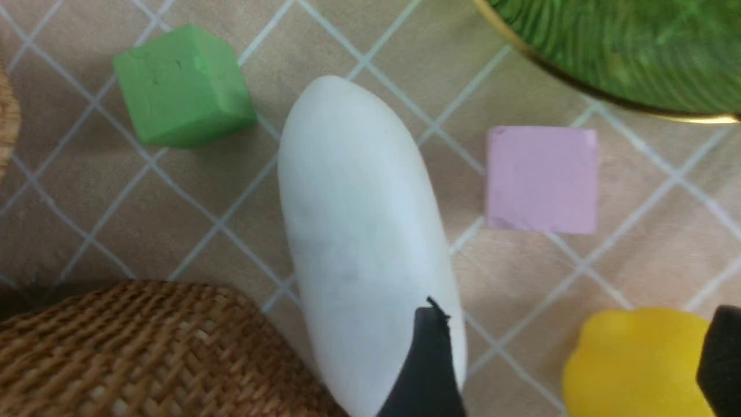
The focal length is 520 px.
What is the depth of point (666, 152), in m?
0.205
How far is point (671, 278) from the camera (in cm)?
20.6
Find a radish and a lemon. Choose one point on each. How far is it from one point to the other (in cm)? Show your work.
Radish: pixel (359, 231), depth ≈ 16.7 cm
Lemon: pixel (631, 365), depth ≈ 16.1 cm
Offset in the image plane ≈ 9.3 cm
Depth offset = 16.7 - 16.1 = 0.6 cm
Straight-line distance = sqrt(offset in the image plane^2 + depth offset^2) = sqrt(9.3^2 + 0.6^2) = 9.3 cm
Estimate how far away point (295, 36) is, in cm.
22.8
